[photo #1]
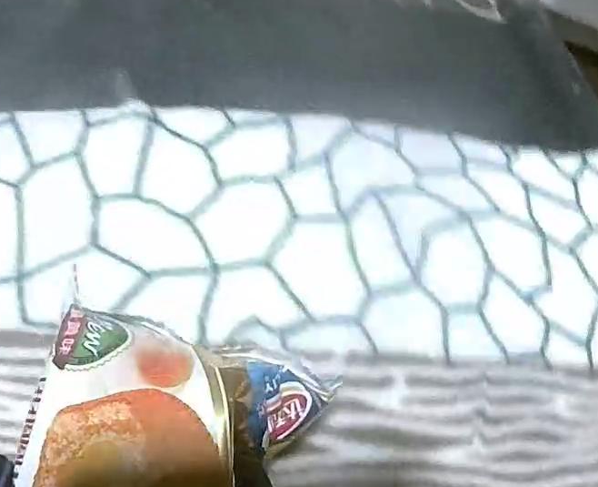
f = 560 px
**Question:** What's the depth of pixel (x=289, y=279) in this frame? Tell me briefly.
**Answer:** Pixel (x=289, y=279) lies at roughly 17.8 centimeters from the camera.

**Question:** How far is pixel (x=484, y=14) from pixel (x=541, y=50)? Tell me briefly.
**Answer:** distance from pixel (x=484, y=14) to pixel (x=541, y=50) is roughly 4.1 centimeters

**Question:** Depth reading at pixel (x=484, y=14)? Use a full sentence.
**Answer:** Relative to the camera, pixel (x=484, y=14) sits at a depth of 28.7 centimeters.

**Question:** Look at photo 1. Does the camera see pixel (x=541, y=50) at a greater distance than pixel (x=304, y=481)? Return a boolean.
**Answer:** True

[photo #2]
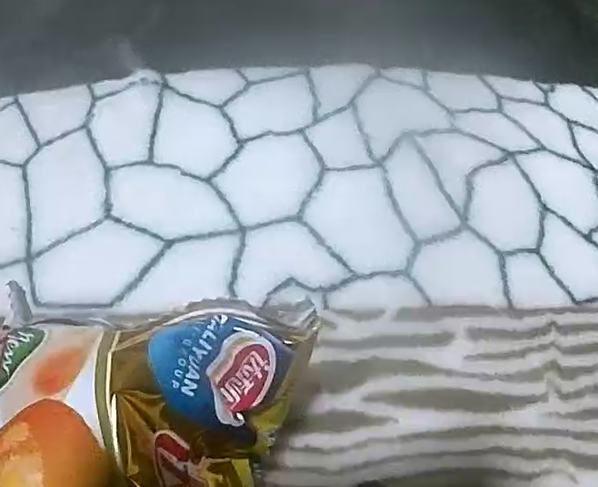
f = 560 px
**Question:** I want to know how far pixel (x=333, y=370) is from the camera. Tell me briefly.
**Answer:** Pixel (x=333, y=370) lies at roughly 13.7 centimeters from the camera.

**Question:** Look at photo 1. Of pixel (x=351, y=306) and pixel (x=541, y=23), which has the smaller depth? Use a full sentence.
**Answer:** Of pixel (x=351, y=306) and pixel (x=541, y=23), the camera is closer to pixel (x=351, y=306).

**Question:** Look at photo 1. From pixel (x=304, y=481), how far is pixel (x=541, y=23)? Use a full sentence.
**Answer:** Measured point to point, pixel (x=304, y=481) and pixel (x=541, y=23) are 26.1 centimeters apart.

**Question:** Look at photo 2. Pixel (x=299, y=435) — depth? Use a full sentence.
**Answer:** The estimated depth of pixel (x=299, y=435) from the camera is 12.8 centimeters.

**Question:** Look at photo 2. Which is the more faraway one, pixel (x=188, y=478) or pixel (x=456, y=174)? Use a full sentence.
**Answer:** Of pixel (x=188, y=478) and pixel (x=456, y=174), the one with the larger depth is pixel (x=456, y=174).

